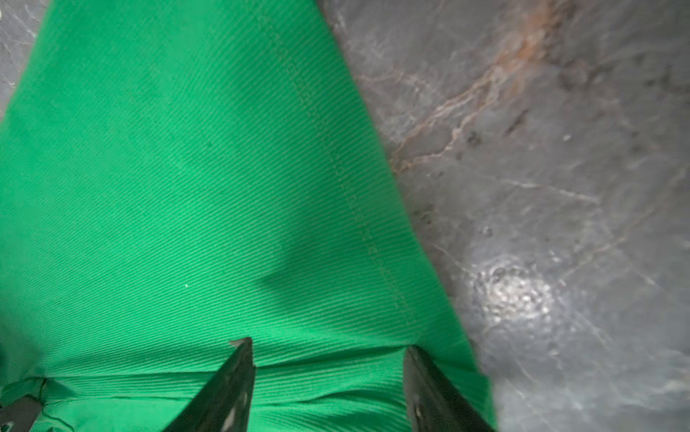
To grab the green cloth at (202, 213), do I steer left or right? Reply in plain English.
Left for the green cloth.

